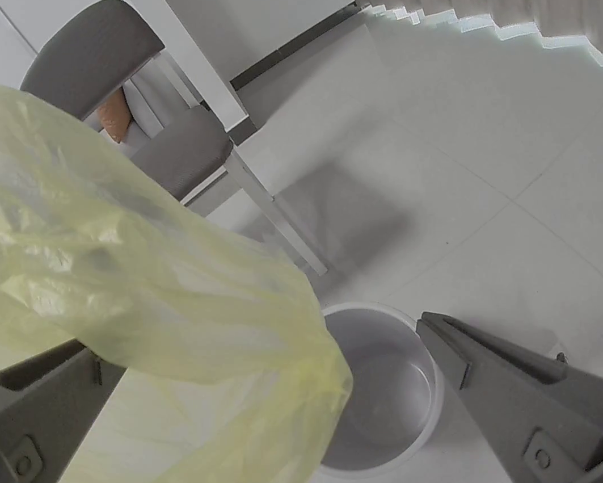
**depth of pixel column 171, row 137**
0.6 m

**Pixel column 252, row 76 to pixel column 230, row 107, how far?**
0.8 m

**At what distance from the camera does pixel column 489, row 198 appear?**
0.6 m

**Looking at this photo, is pixel column 252, row 76 or pixel column 220, row 25 farther from where the picture was taken?**
pixel column 252, row 76

**What distance separates pixel column 294, row 41 from the camera?**
1.7 m

**Can you tell how far pixel column 230, row 107 is from the camera?**
1.2 m

**Can you tell how far pixel column 400, row 226 is from the camera?**
0.7 m

